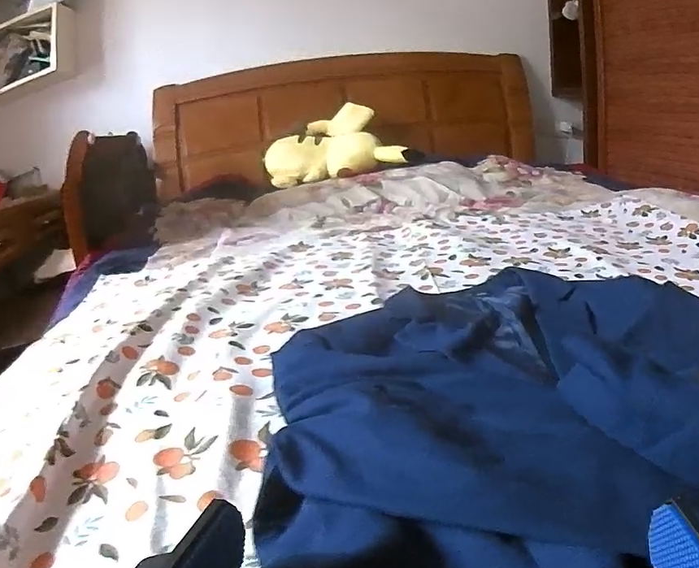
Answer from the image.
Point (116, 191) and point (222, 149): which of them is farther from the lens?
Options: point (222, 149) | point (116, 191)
point (222, 149)
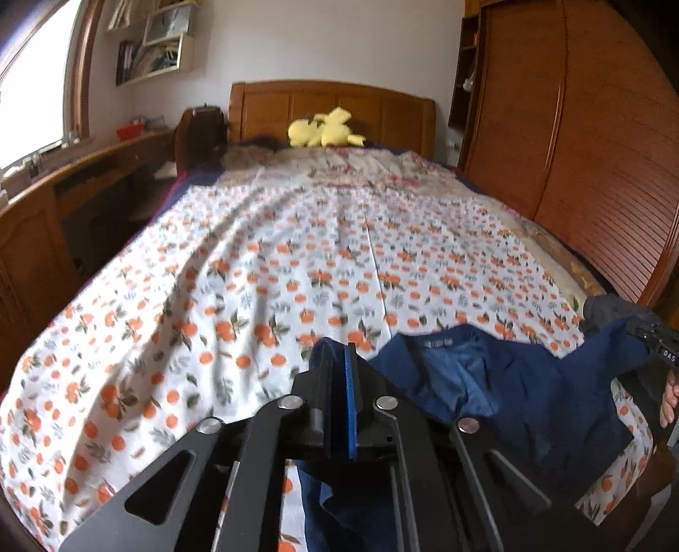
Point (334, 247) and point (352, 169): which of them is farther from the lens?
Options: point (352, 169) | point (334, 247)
point (352, 169)
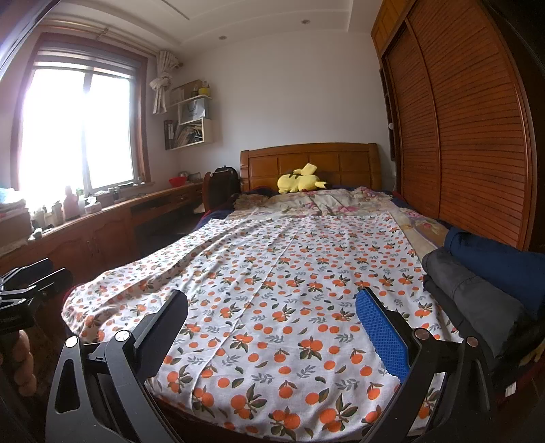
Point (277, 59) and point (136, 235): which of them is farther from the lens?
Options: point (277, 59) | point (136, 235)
point (277, 59)
